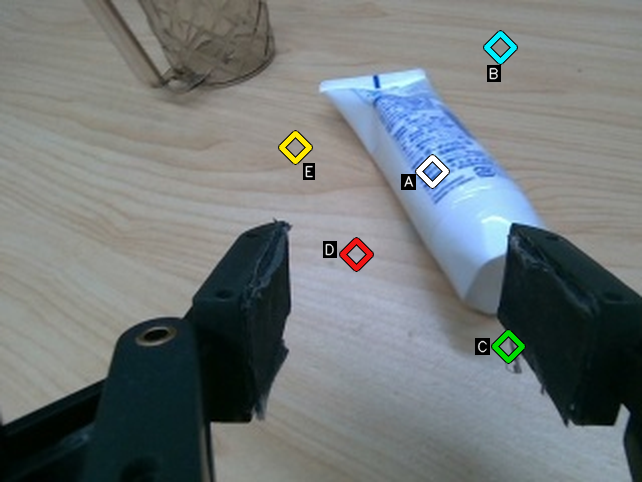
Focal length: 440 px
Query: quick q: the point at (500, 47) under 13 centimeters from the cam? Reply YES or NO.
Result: NO.
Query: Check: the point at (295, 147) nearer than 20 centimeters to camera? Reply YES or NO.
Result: NO.
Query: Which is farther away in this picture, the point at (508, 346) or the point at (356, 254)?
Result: In this photo, of the point at (508, 346) and the point at (356, 254), the more distant one is the point at (356, 254).
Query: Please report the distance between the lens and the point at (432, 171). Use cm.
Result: In this image, the depth of the point at (432, 171) is roughly 15.7 centimeters.
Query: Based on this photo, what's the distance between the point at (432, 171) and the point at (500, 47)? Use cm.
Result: Straight-line distance, the point at (432, 171) to the point at (500, 47): 16.0 centimeters.
